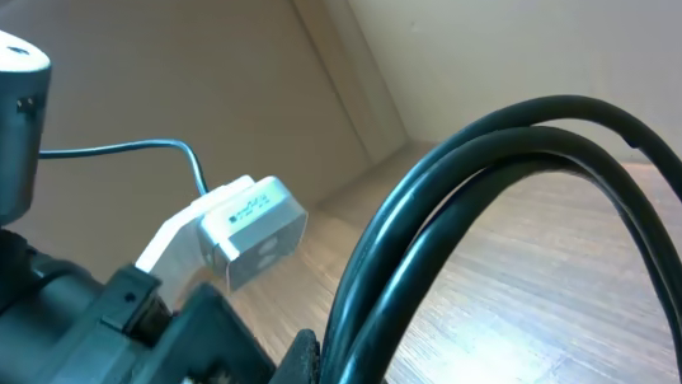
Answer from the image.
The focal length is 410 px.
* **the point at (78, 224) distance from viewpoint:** 29.2 in.
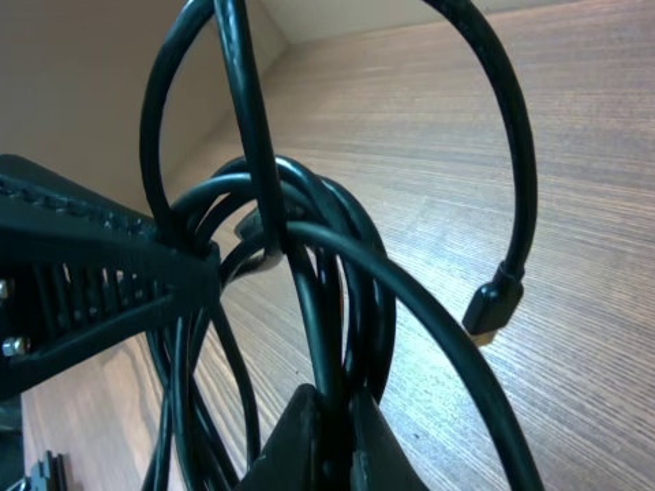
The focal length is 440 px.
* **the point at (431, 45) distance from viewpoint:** 23.0 in.
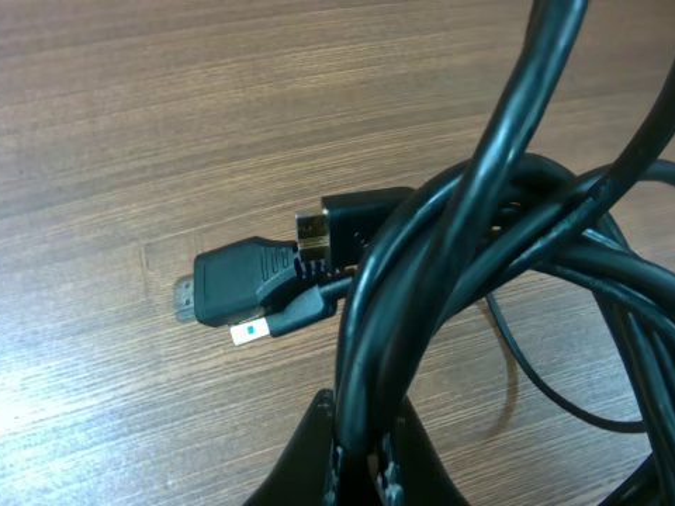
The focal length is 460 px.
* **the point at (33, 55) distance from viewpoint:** 14.4 in.
